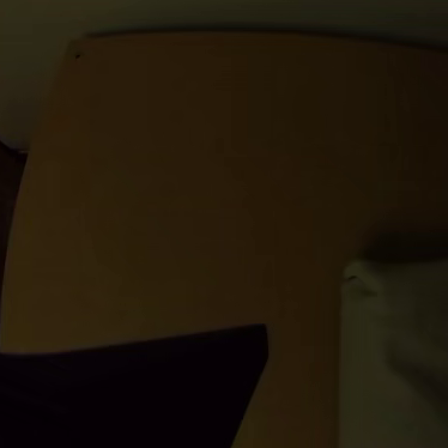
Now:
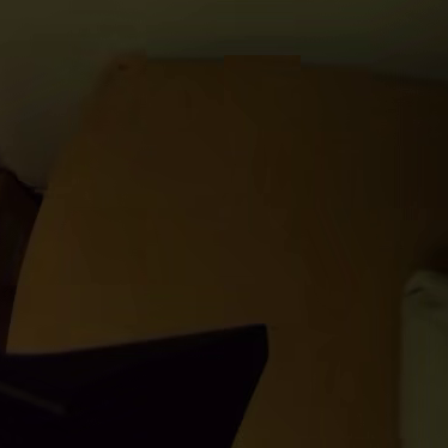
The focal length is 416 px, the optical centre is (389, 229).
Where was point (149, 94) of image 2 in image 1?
[111, 75]
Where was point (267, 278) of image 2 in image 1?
[221, 260]
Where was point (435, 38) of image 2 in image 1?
[397, 4]
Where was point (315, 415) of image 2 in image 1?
[265, 388]
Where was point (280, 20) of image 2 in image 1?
out of view
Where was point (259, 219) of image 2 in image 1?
[213, 202]
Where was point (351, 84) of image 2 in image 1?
[309, 54]
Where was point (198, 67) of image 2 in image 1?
[157, 43]
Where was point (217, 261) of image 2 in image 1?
[176, 245]
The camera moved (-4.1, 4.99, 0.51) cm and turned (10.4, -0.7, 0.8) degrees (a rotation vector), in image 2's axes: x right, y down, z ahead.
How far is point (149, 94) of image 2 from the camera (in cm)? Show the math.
In image 1: (111, 75)
Lens distortion: too large to triangulate
Depth ~ 37.8 cm
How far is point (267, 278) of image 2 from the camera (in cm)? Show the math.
In image 1: (221, 260)
Lens distortion: too large to triangulate
Depth ~ 31.9 cm
